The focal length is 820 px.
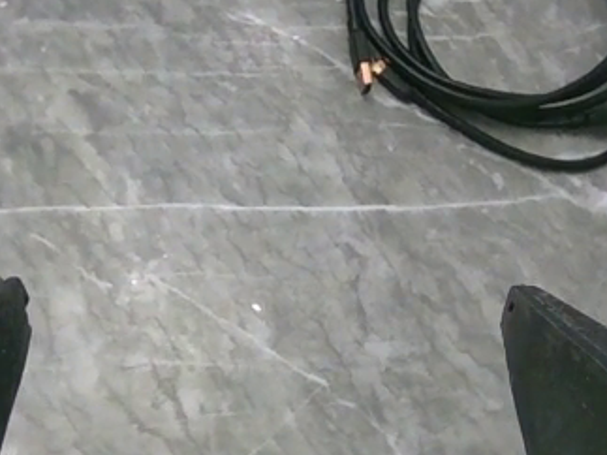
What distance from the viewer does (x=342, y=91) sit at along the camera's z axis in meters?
0.42

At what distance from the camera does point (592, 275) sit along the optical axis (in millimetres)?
392

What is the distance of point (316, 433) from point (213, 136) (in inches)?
5.93

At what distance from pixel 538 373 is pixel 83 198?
294 millimetres

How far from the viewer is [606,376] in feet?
0.33

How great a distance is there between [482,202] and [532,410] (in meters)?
0.28

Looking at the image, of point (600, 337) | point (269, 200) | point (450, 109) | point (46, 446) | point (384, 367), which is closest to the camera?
point (600, 337)

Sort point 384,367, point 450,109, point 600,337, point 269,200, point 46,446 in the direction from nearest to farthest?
point 600,337
point 46,446
point 384,367
point 269,200
point 450,109

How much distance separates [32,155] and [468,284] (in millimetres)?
217

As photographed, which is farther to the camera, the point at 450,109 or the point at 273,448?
the point at 450,109

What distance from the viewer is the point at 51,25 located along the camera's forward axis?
419mm

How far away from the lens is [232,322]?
0.37 metres

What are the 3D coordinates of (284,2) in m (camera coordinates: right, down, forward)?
(-0.010, -0.121, 0.437)

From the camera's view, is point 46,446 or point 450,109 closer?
point 46,446

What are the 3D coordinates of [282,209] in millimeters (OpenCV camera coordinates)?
(-10, -9, 390)

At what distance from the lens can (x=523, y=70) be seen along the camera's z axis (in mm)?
434

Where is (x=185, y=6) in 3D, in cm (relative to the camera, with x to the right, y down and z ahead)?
(-6.3, -11.8, 43.1)

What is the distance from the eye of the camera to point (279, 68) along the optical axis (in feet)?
1.38

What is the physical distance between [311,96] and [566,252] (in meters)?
0.15

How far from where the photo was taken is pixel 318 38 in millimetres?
430

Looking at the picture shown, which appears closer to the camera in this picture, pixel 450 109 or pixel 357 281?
pixel 357 281

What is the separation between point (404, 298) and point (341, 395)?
5.5 cm

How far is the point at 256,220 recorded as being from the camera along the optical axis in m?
0.39
